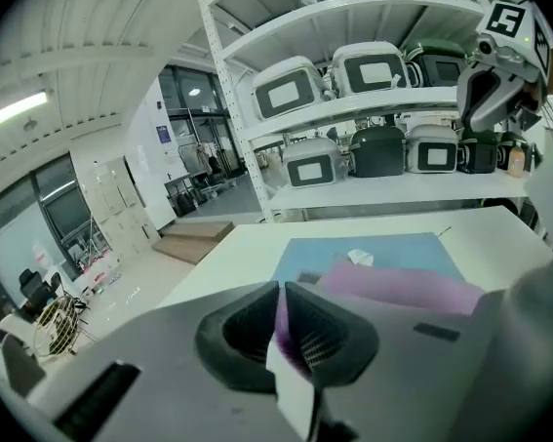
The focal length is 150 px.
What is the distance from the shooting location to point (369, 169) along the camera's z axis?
65.0 cm

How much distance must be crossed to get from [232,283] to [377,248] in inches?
7.84

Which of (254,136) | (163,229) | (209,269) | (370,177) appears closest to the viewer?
(209,269)

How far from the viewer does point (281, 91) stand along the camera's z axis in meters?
0.463

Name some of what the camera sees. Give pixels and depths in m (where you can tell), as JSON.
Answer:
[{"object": "white bench", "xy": [253, 250], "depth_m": 0.252}, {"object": "purple cloth", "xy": [398, 289]}, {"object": "small pale scrap", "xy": [359, 258]}, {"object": "blue notebook", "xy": [408, 250], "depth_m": 0.141}]

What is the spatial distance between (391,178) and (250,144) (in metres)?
0.718

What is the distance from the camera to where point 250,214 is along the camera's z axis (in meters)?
1.762

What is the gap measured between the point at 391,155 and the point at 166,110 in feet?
15.364

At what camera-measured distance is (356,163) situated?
2.193 feet

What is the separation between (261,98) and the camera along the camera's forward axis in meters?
0.500

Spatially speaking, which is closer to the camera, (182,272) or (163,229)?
(182,272)

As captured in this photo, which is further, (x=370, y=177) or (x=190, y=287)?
(x=370, y=177)

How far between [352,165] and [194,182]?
3892 mm

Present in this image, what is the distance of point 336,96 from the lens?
1.463 feet

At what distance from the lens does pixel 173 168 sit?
299.8cm

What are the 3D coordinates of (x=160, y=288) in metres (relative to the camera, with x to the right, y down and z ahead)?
(-1.315, 0.777, 1.356)

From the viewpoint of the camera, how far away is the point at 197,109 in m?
3.647

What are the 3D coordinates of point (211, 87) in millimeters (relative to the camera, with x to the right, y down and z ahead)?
(-2393, -4749, 3856)
